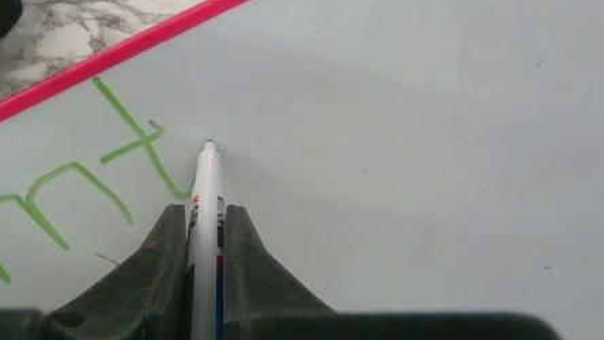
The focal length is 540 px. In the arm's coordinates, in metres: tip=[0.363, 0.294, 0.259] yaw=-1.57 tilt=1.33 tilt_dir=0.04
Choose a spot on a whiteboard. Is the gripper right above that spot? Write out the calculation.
Whiteboard: pixel (423, 98)
Spot straight below the gripper: (210, 220)
Gap right in the picture ≈ 0.071 m
Gap up in the picture ≈ 0.056 m
Picture right, in the arm's axes = (cos(yaw), sin(yaw)) = (cos(-1.57), sin(-1.57)) = (0.001, -1.000)
Picture up, in the arm's axes = (-sin(yaw), cos(yaw)) = (1.000, 0.001)
Move = gap right * picture right + gap up * picture up = 0.071 * (0.001, -1.000) + 0.056 * (1.000, 0.001) = (0.056, -0.071) m
Target = tip + move = (0.363, 0.294) + (0.056, -0.071) = (0.419, 0.223) m
Distance to move = sqrt(0.056^2 + (-0.071)^2) = 0.090 m
Lined up (within 0.02 m)? 0.090 >= 0.02, so no
